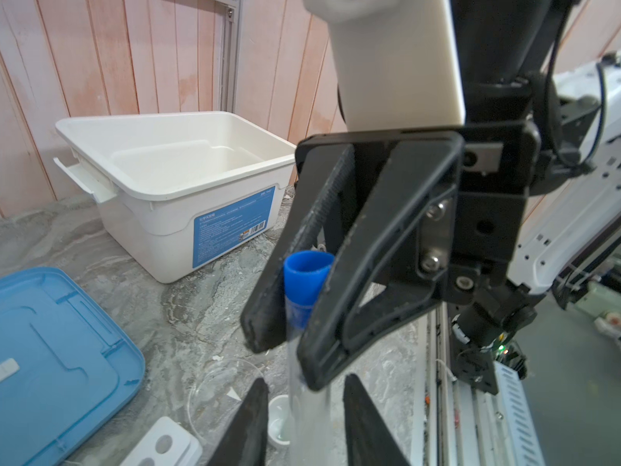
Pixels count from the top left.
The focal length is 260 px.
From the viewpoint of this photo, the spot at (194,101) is 720 mm away.
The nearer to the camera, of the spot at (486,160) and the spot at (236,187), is the spot at (486,160).
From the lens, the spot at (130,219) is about 349 mm away.
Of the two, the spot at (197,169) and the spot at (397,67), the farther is the spot at (197,169).
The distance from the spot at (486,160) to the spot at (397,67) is 46 mm.
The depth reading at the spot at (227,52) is 740 mm.
